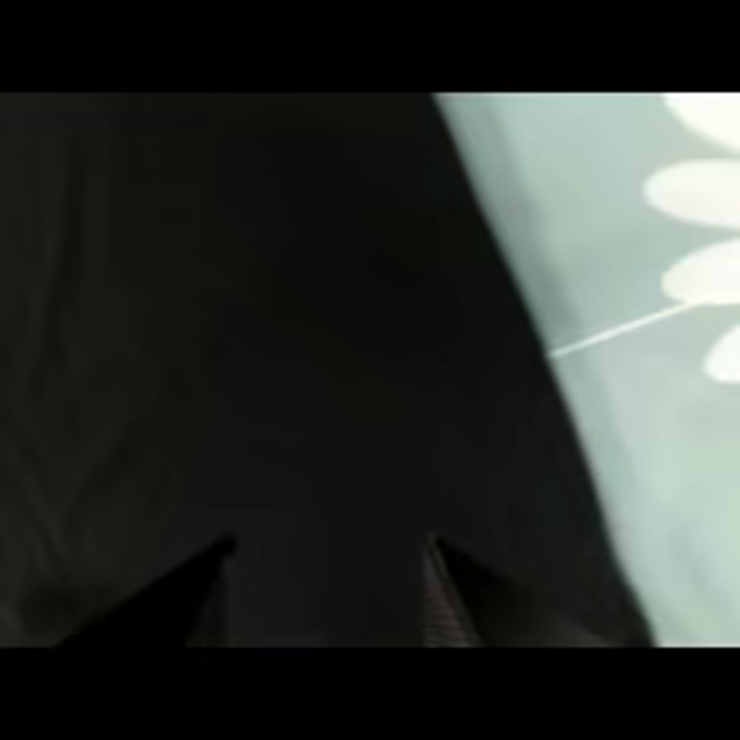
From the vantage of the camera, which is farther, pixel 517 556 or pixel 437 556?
pixel 517 556

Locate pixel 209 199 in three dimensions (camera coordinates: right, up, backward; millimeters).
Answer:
(-40, 76, -272)

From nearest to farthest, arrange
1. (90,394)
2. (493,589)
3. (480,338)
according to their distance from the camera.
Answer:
1. (493,589)
2. (480,338)
3. (90,394)

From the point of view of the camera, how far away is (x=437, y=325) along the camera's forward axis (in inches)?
9.26

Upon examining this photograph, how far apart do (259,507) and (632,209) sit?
169mm

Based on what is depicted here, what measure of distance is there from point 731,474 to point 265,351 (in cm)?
15.4

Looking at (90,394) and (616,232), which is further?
(90,394)

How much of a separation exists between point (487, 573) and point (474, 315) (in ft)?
0.285

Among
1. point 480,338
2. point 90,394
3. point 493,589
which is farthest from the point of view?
point 90,394

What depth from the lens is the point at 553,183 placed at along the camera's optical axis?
196mm

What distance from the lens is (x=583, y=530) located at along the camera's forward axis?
0.231 metres

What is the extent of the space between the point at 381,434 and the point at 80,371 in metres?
0.133

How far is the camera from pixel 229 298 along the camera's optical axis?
279mm

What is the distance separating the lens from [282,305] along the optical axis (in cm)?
26.9

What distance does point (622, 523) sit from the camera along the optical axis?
0.729 ft

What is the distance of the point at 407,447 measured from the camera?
0.259 meters

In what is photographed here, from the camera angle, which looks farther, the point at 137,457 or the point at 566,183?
the point at 137,457

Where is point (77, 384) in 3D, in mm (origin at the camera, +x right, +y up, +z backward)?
(-101, 11, -315)

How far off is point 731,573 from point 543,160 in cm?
12.2

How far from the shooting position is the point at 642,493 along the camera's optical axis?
214mm

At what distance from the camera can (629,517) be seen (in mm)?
220

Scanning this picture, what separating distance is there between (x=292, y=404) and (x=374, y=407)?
0.032 m

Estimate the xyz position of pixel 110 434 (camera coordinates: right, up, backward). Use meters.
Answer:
(-0.086, -0.010, -0.310)
